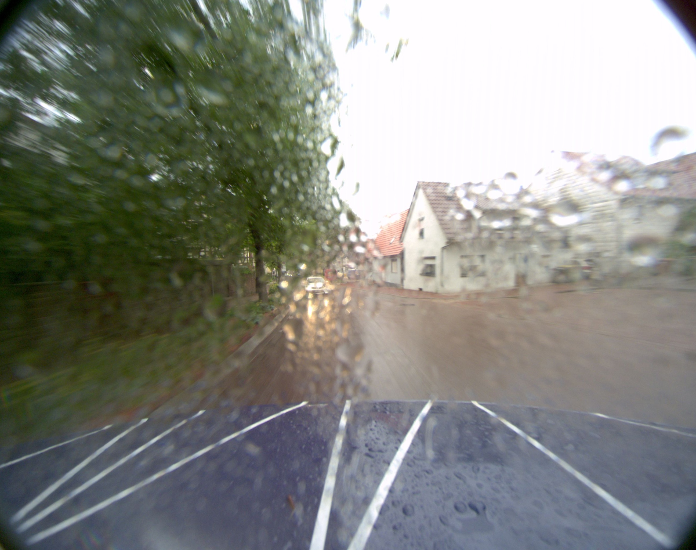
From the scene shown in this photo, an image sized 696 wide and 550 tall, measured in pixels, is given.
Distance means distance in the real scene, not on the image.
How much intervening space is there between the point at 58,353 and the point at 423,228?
642 inches

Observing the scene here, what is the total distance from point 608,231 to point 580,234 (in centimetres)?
166

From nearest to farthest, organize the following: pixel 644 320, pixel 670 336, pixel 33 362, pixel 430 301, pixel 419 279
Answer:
pixel 33 362
pixel 670 336
pixel 644 320
pixel 430 301
pixel 419 279

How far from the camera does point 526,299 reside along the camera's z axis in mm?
11967

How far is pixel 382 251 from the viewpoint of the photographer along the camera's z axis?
24.8m

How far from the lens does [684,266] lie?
14912mm

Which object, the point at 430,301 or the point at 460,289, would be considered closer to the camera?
the point at 430,301

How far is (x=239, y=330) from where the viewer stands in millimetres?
6180

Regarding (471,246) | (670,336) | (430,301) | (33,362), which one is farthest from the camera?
(471,246)

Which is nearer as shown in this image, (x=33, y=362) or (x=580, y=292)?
(x=33, y=362)

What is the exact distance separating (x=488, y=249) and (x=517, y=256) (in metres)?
2.09

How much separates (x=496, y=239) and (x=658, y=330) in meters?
8.34

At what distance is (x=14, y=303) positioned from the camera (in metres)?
4.61

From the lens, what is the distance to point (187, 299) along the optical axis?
10.2m

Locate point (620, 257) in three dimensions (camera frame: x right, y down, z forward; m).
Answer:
(18.21, -1.37, 16.38)

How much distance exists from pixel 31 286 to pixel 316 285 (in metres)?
13.1

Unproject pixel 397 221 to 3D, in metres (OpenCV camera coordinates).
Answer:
(5.31, -6.27, 27.24)

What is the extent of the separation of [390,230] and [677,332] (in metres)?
22.9

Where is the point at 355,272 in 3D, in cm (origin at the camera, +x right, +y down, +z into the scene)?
(138, -118, 5221)

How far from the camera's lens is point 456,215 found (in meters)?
14.3

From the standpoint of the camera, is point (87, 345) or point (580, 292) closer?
point (87, 345)

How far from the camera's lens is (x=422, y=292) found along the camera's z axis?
16290 mm

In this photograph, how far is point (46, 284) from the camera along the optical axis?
685 centimetres
